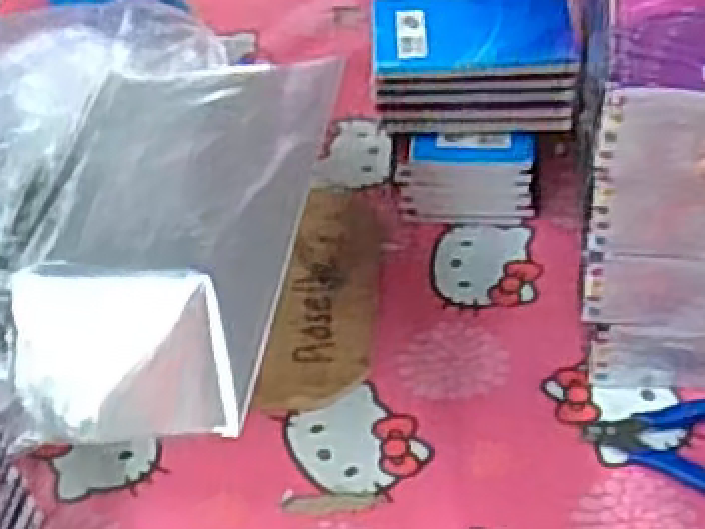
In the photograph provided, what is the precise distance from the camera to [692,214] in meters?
0.593

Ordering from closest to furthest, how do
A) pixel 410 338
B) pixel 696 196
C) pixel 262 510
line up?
1. pixel 696 196
2. pixel 262 510
3. pixel 410 338

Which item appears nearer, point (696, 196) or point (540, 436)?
point (696, 196)

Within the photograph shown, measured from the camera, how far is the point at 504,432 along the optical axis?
68.5 centimetres

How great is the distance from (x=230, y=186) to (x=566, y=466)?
252 mm

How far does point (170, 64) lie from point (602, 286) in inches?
12.10

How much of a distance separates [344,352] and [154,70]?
219 mm

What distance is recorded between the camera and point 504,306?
753 millimetres

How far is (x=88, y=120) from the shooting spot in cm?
73.1

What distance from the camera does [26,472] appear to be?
67.8 centimetres

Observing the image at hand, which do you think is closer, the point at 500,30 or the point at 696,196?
the point at 696,196

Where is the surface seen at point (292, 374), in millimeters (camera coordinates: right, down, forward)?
(-37, 68, 711)

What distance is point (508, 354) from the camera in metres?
0.724

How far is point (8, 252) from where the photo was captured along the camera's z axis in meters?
0.671

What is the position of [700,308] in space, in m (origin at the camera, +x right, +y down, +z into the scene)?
(0.196, 0.025, 0.648)

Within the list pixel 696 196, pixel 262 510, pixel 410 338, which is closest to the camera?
pixel 696 196

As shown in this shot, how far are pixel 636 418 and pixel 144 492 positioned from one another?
295 millimetres

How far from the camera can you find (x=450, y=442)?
0.682 meters

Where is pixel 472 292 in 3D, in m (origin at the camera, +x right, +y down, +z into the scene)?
(0.079, 0.019, 0.760)

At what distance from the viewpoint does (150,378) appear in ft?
2.030

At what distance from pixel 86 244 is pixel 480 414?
25.3cm

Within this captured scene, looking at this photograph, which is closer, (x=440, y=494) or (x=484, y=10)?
(x=440, y=494)

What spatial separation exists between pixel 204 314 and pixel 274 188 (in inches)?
3.20
